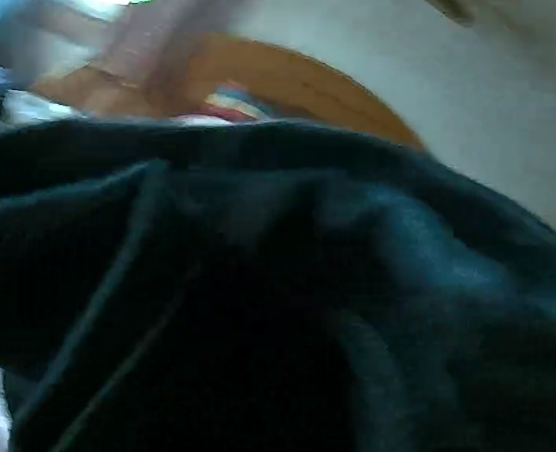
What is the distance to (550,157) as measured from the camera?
6.792ft

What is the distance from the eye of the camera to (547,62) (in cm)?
198.3

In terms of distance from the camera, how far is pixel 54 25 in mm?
1758

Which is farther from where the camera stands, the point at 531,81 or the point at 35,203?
the point at 531,81

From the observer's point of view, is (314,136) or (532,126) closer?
(314,136)

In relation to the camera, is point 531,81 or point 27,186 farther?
point 531,81

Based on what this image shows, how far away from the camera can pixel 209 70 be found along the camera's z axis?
181.2cm

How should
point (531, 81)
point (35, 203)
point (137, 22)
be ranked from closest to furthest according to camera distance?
1. point (35, 203)
2. point (137, 22)
3. point (531, 81)

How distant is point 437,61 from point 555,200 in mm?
886

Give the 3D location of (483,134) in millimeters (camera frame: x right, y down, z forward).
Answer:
(898, -445, 2013)

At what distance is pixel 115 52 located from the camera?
1687mm

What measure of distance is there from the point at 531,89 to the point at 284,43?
1.15m

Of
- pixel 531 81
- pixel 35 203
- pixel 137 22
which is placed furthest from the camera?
pixel 531 81

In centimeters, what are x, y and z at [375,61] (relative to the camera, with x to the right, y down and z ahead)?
(39.0, -69.8, 191.0)

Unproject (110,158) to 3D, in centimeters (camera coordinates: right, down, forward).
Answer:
(-2.8, -1.2, 7.9)

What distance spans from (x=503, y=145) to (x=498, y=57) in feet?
1.36

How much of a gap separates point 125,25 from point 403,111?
114.8 cm

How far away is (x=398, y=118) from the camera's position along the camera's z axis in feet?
6.38

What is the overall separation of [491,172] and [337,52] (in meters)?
0.86

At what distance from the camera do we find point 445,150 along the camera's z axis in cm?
200.2

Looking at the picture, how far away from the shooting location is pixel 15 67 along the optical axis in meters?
1.75

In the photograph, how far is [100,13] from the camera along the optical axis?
1.79 meters

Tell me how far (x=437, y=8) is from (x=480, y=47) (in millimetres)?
260
